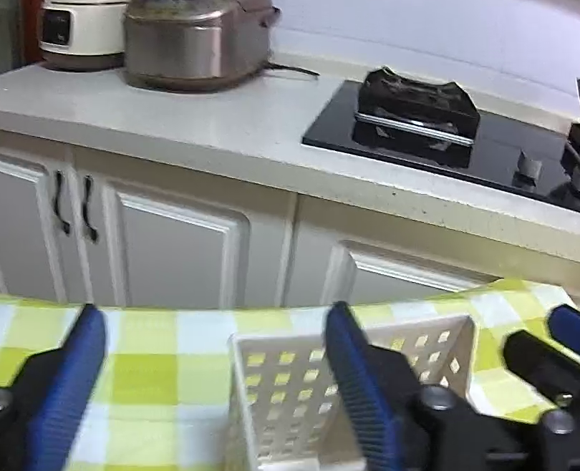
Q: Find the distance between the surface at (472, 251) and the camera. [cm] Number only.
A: 55.6
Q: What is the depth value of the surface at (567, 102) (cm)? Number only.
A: 92.1
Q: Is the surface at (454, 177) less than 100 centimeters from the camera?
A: Yep
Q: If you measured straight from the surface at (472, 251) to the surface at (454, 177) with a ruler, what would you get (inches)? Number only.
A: 4.0
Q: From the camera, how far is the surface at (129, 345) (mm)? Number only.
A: 380
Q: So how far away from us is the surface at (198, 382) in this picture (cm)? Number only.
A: 36.0
